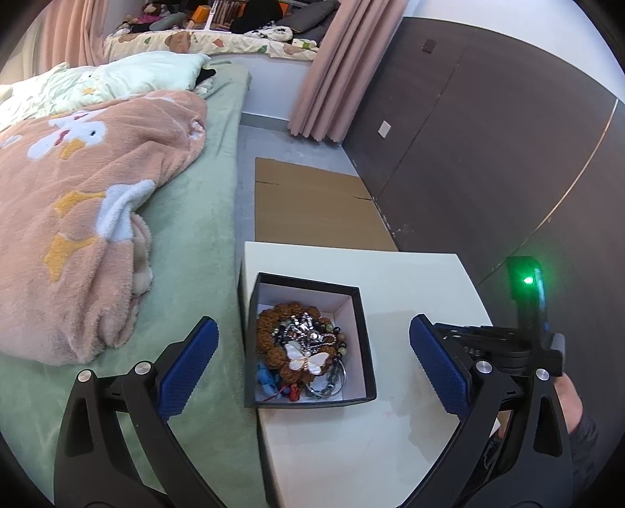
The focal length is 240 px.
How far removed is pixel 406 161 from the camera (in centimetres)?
113.0

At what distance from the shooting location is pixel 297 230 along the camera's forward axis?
1035 millimetres

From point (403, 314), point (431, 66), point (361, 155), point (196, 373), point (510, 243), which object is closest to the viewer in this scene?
point (196, 373)

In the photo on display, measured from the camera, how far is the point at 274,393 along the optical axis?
17.5 centimetres

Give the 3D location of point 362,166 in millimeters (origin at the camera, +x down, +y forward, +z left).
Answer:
(-562, 1523, -335)

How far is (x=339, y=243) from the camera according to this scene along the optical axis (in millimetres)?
1069

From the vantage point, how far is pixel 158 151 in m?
0.32

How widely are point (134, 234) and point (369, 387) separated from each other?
287 millimetres

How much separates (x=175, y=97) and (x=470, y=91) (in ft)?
3.62

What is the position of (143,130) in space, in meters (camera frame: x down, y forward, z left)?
(-0.201, 0.292, 0.285)

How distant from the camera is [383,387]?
0.800 ft

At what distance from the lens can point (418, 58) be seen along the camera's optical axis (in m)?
0.95

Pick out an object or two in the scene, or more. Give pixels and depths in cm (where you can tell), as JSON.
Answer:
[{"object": "white table", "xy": [410, 281], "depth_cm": 37.6}, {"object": "dark wall", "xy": [488, 137], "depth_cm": 67.0}, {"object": "pink duck blanket", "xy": [78, 219]}, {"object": "green sheet", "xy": [203, 242], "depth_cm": 29.2}, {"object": "black box", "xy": [363, 332], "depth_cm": 22.1}, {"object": "brown bead bracelet", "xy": [270, 324]}]

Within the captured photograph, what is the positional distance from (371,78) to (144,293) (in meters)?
1.75

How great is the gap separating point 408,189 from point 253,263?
105.0cm

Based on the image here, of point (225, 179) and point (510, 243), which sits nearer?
point (225, 179)

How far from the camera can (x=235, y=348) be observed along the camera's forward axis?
228mm

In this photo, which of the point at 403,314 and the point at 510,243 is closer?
the point at 403,314
